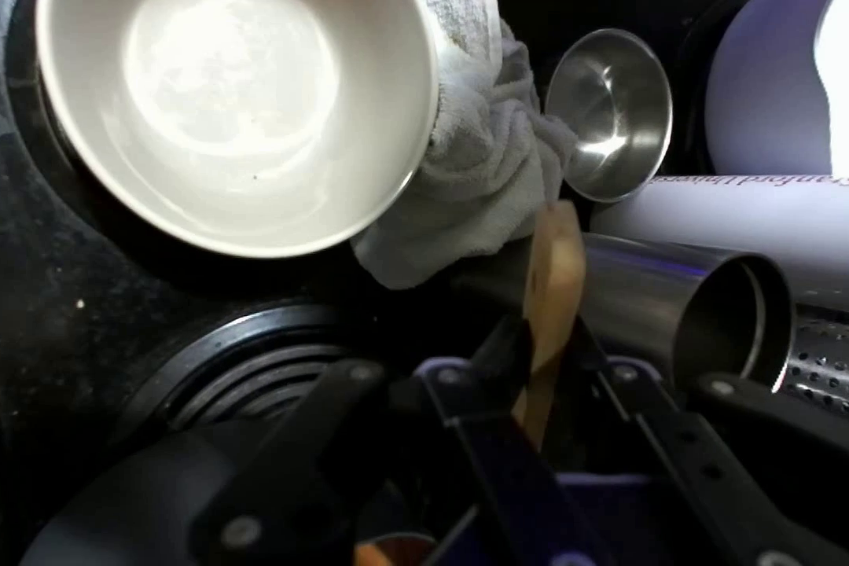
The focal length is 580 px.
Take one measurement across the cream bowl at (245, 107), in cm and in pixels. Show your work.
Real size: about 14.7 cm
Edges: (62, 128), (431, 128)
Apparent size = 431 - 62 = 369 px
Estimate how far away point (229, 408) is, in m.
0.338
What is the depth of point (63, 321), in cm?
29.6
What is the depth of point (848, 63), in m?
0.336
